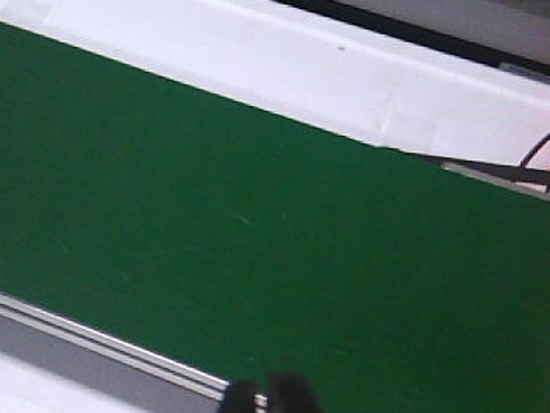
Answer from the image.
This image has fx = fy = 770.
Question: Identify the one closer to the camera: the surface at (427, 41) or the surface at (100, 303).
Answer: The surface at (100, 303).

Question: Find the distance between the surface at (50, 359) and the camera.
Answer: Roughly 38.4 centimeters.

Question: For this image, is the surface at (7, 133) less than 60 centimeters away from the camera? Yes or no?
Answer: Yes.

Question: How far away from the viewer does the surface at (544, 153) sit?
Answer: Roughly 48.8 centimeters.

